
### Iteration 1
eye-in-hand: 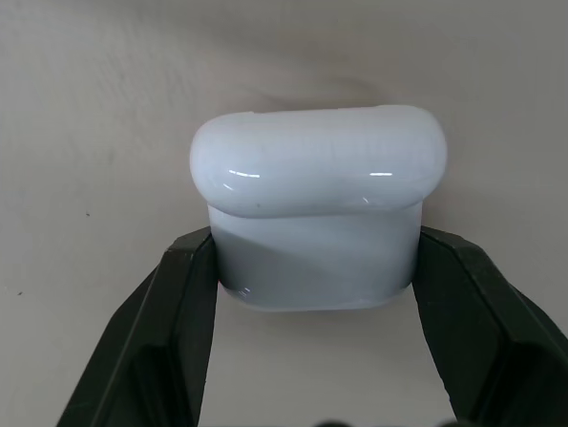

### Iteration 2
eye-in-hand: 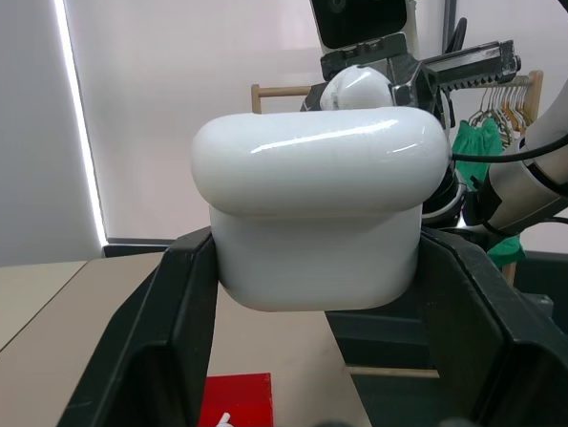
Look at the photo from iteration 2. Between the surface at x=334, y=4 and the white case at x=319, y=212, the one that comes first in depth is the white case at x=319, y=212.
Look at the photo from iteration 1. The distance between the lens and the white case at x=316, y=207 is 3.0 inches.
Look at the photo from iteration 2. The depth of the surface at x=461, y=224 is 13.1 inches.
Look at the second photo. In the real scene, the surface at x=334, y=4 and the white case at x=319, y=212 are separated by 5.3 inches, point to point.
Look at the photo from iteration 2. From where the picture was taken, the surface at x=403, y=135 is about 2.9 inches away.
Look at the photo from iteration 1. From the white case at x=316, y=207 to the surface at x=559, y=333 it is 1.9 inches.
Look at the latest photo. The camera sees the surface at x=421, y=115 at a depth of 3.1 inches.
